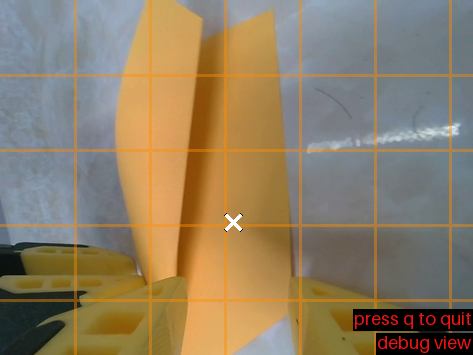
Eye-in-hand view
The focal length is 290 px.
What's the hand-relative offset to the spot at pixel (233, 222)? Left by 2 mm, up by 9 mm, forward by 25 mm.
